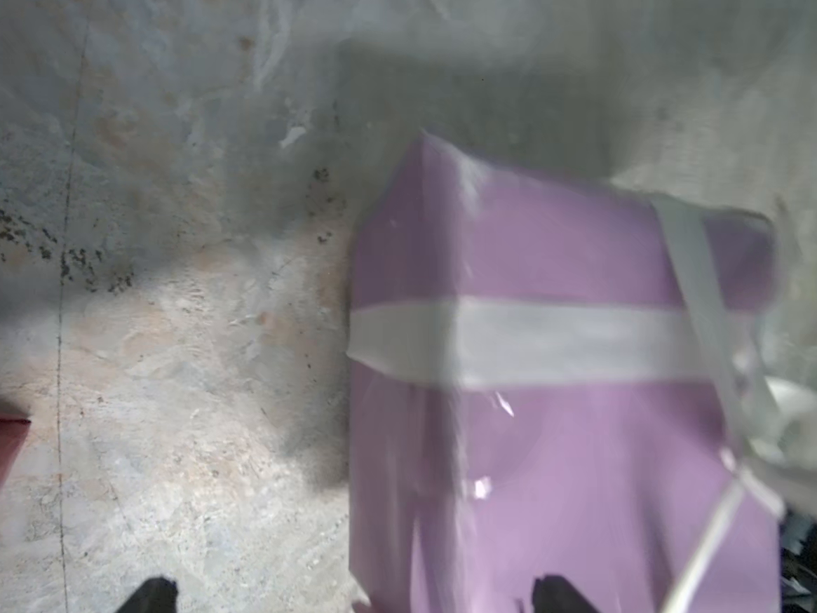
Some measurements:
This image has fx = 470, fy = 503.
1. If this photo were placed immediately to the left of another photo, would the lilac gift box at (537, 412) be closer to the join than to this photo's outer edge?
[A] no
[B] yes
[B]
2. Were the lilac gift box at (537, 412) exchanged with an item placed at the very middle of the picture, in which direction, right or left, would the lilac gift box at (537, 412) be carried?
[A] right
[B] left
[B]
